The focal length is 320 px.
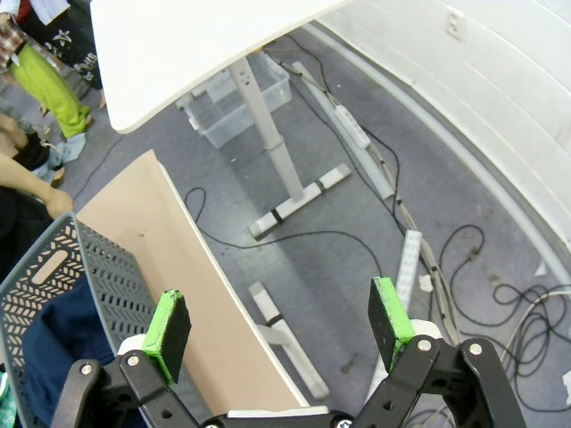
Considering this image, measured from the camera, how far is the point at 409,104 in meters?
1.435

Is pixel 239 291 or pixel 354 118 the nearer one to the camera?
pixel 239 291

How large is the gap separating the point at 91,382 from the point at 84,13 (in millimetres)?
2258

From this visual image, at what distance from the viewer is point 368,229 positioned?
129.0 cm

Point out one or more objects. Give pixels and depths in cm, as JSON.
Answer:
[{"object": "table", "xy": [177, 249], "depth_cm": 41.8}]

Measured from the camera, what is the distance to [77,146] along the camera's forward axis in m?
1.991

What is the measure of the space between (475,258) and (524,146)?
47.4cm

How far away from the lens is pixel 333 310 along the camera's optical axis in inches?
47.63

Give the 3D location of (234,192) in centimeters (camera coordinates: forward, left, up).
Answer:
(151.9, 24.3, 14.4)

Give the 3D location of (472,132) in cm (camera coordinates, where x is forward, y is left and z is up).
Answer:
(119.4, -79.7, 38.6)

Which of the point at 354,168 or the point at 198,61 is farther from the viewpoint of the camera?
the point at 354,168

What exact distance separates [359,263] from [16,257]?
3.782ft

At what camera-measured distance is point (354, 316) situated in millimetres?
1182

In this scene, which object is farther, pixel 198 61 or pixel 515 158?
pixel 515 158

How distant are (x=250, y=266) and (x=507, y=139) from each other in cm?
116.5

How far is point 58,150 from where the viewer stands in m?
1.942

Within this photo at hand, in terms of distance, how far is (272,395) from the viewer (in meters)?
0.321

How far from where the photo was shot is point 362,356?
3.661ft
